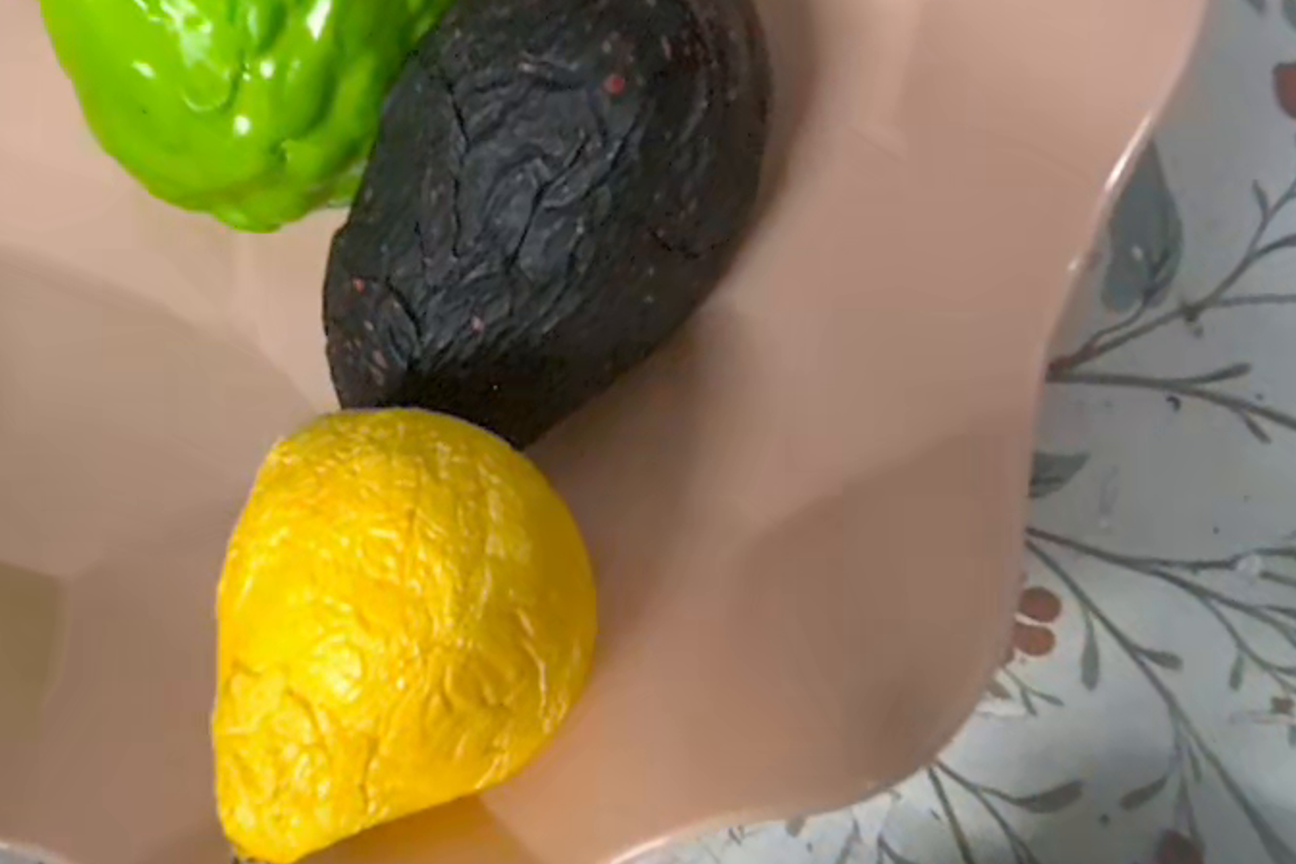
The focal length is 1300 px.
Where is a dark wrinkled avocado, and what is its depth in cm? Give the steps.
Location: (562, 186)
Edges: (382, 119), (733, 250)
Size in pixels = sqrt((733 - 382)^2 + (250 - 119)^2) = 375 px
Real size ≈ 5.7 cm
Depth = focal length * real size / size in pixels = 1300 * 5.7 / 375 = 19.8 cm
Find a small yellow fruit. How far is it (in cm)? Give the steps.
Location: (407, 571)
Edges: (218, 637), (594, 637)
Size in pixels = 594 - 218 = 376 px
Real size ≈ 5.3 cm
Depth = focal length * real size / size in pixels = 1300 * 5.3 / 376 = 18.3 cm
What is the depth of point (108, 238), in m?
0.249
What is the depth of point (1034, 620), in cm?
22.0
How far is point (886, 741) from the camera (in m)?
0.161
